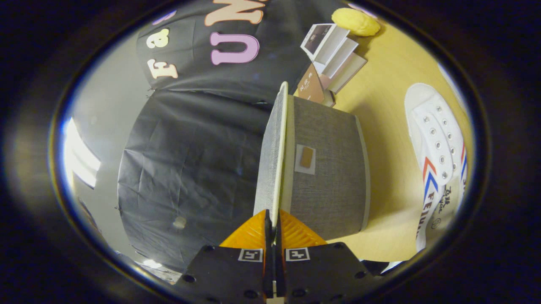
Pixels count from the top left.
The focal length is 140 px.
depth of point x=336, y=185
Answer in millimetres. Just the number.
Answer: 183
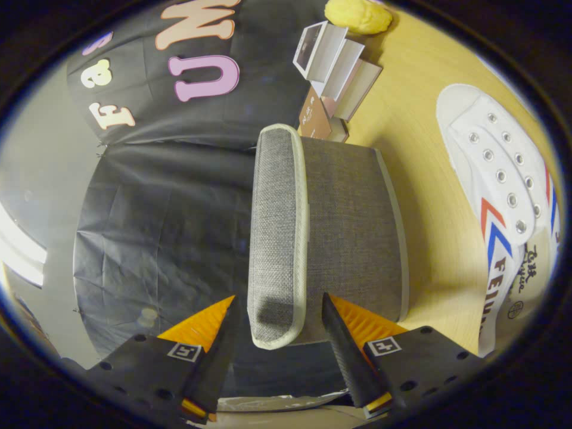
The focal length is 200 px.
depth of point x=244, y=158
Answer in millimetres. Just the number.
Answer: 1000
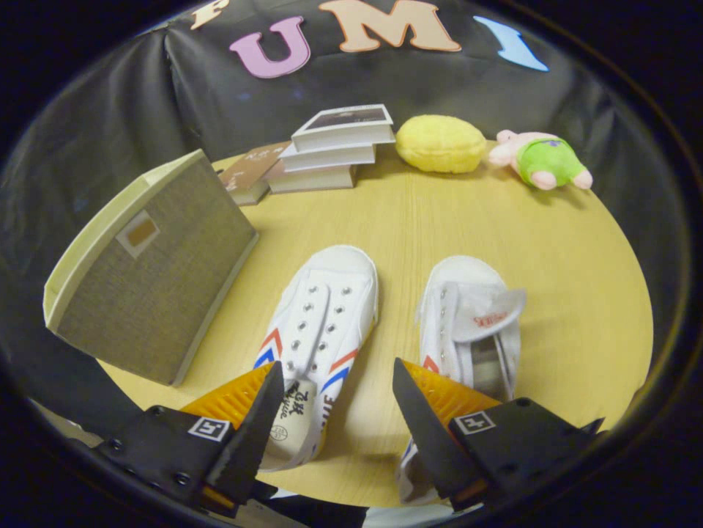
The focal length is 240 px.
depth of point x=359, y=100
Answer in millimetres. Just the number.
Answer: 600
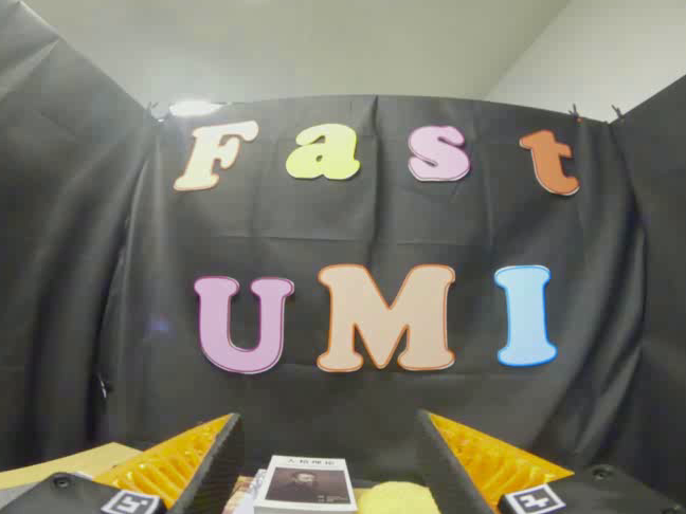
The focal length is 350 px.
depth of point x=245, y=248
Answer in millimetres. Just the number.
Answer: 1016
